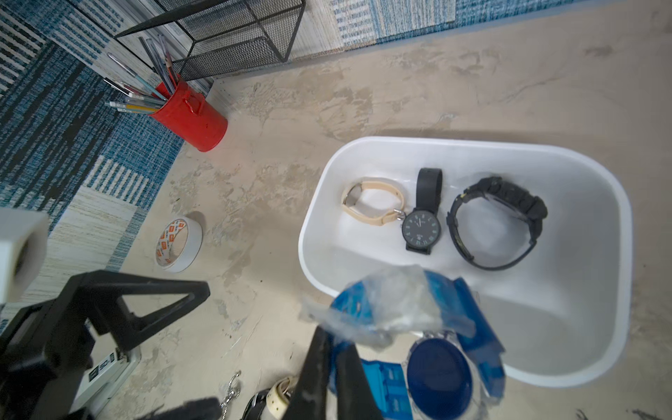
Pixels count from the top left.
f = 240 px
1. Along the viewing direction, how far away is pixel (575, 233)?
a: 200 mm
b: 308 mm
a: 200 mm
2. Along the viewing direction, how far away is pixel (488, 175)?
a: 424 mm
b: 237 mm
b: 237 mm
3. Along the viewing direction, how far away is pixel (294, 273)?
a: 323 mm
b: 592 mm
c: 177 mm
d: 1085 mm
a: 323 mm
4. Along the viewing direction, how far away is pixel (533, 78)?
a: 76 mm
b: 287 mm
c: 184 mm
d: 118 mm
b: 287 mm
